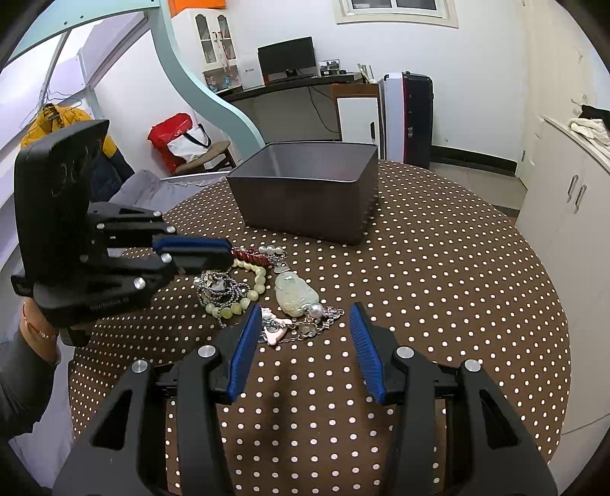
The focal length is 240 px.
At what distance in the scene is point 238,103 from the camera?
6.222 ft

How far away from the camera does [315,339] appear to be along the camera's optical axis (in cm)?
15.9

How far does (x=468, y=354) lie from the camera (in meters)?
0.123

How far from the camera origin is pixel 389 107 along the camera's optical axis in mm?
1252

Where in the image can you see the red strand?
(250, 255)

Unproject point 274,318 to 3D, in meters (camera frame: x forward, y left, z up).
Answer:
(0.172, 0.022, -0.051)

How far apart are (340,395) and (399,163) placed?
32.4 centimetres

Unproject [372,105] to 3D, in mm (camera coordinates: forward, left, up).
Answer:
(1216, -418, 890)

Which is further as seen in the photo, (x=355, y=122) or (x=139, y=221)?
(x=355, y=122)

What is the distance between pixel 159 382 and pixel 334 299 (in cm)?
14.2

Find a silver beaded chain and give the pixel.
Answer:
[217, 288]

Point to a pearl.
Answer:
(317, 311)

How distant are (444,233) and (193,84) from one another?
0.882 meters

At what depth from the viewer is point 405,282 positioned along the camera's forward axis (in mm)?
180

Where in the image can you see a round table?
(439, 289)

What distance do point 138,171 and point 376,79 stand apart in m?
1.871

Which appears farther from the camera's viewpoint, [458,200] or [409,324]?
[458,200]

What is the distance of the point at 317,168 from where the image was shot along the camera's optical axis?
0.917 ft

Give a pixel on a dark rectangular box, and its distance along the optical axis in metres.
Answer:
(305, 206), 0.212 metres

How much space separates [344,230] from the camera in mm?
212

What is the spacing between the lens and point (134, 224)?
0.150 m

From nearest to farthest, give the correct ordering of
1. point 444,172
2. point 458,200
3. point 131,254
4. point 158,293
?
point 158,293
point 458,200
point 131,254
point 444,172

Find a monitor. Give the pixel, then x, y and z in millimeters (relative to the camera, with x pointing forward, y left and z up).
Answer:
(287, 57), at (1511, 142, 1626)
